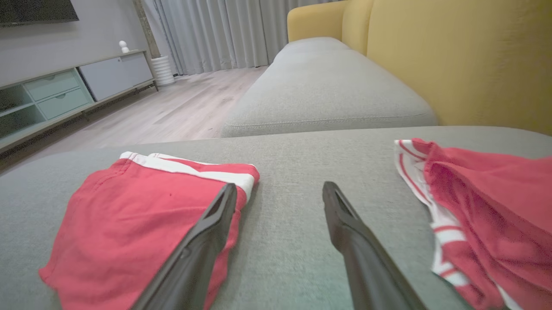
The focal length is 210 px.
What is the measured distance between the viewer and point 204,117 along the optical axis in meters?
1.64

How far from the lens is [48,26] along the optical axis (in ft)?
5.78

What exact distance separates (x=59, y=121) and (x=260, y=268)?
2319mm

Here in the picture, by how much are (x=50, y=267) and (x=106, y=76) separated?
2552 mm

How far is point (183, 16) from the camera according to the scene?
10.023 ft

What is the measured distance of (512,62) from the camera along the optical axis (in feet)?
1.16

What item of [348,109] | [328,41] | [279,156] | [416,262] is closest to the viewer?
[416,262]

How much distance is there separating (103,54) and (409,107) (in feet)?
10.07

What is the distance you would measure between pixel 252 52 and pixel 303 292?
362.8 centimetres

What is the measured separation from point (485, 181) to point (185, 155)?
1.166 ft

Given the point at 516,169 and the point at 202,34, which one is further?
the point at 202,34

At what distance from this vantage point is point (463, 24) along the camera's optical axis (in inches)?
16.79

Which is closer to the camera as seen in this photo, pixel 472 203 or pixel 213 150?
pixel 472 203

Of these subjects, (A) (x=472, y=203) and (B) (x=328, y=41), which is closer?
(A) (x=472, y=203)

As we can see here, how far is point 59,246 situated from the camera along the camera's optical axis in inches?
6.41

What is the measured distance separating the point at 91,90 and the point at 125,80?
41.5 centimetres

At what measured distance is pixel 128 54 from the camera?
2.23 metres

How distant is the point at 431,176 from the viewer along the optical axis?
0.604 feet

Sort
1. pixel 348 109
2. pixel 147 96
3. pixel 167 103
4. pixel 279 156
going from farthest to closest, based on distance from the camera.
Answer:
pixel 147 96, pixel 167 103, pixel 348 109, pixel 279 156

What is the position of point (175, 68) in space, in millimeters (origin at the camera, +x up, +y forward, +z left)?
(1716, 3486, 1664)

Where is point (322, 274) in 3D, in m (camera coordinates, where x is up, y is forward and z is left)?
(-0.074, 0.153, -0.033)

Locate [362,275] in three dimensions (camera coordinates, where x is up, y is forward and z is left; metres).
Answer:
(-0.032, 0.065, -0.026)

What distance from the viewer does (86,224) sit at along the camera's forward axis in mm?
164
